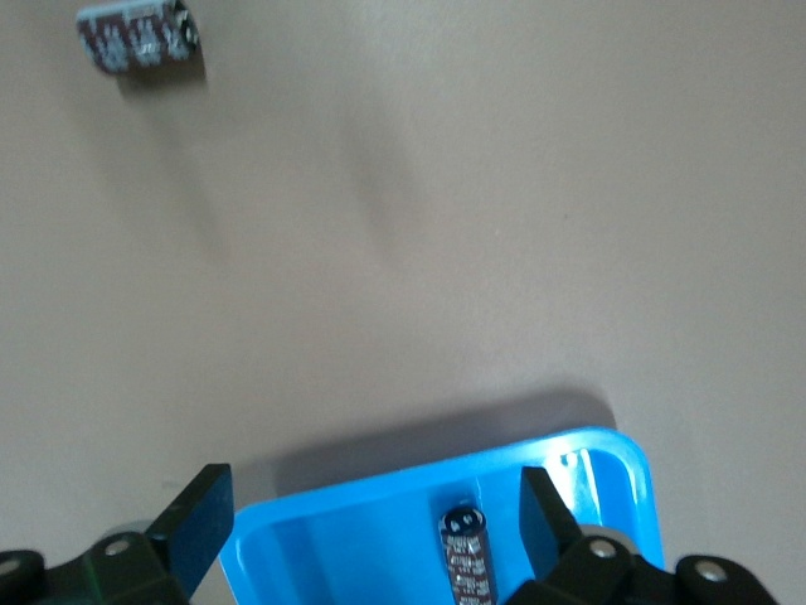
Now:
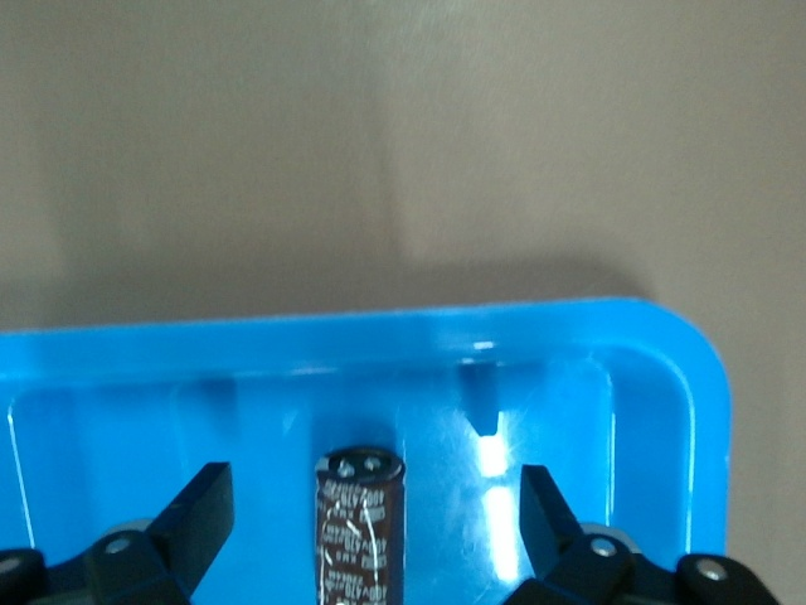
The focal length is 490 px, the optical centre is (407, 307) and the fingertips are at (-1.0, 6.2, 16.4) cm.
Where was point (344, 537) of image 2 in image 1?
[461, 561]
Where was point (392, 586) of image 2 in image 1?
[490, 580]
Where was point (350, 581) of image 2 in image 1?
[469, 580]
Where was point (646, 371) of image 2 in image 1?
[605, 459]
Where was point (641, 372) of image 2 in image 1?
[602, 460]
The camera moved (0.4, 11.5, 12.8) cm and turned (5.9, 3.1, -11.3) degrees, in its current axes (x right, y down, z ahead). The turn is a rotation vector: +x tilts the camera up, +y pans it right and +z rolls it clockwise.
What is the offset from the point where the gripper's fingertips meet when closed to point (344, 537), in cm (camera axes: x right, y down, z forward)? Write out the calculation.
Match in image 1: (461, 561)
Lens distortion: small
Corrected for the turn = (461, 561) rotated by (-5.9, -3.1, 11.3) degrees = (378, 632)
Shift in y = 632 - 537 = 95 px
Pixels from centre = 632 - 307 = 325 px
Depth = (focal length * move down - pixels from centre * move ahead) / shift = (490 * 11.5 - 325 * 12.8) / 95 = (5635 - 4160) / 95 = 1475 / 95 = 15.5 cm
Right of the camera = (x - centre x) * depth / focal length = (344 - 407) * 15.5 / 490 = -2.0 cm
Down from the camera = (y - centre y) * depth / focal length = (537 - 307) * 15.5 / 490 = 7.3 cm
Offset = (right, down, depth) - fingertips = (-2.0, 7.3, 15.5) - (-1.0, 6.2, 16.4) = (-1.0, 1.1, -0.9) cm
Between the fingers? maybe
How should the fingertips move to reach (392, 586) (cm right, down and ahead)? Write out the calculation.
Match in image 1: (490, 580)
Lens distortion: small
Corrected for the turn = (490, 580) rotated by (-5.9, -3.1, 11.3) degrees = (404, 658)
Shift in y = 658 - 586 = 72 px
Pixels from centre = 658 - 307 = 351 px
Depth = (focal length * move down - pixels from centre * move ahead) / shift = (490 * 11.5 - 351 * 12.8) / 72 = (5635 - 4492.8) / 72 = 1142.2 / 72 = 15.9 cm
Right of the camera = (x - centre x) * depth / focal length = (392 - 407) * 15.9 / 490 = -0.5 cm
Down from the camera = (y - centre y) * depth / focal length = (586 - 307) * 15.9 / 490 = 9.1 cm
Offset = (right, down, depth) - fingertips = (-0.5, 9.1, 15.9) - (-1.0, 6.2, 16.4) = (0.5, 2.9, -0.5) cm
Between the fingers? no
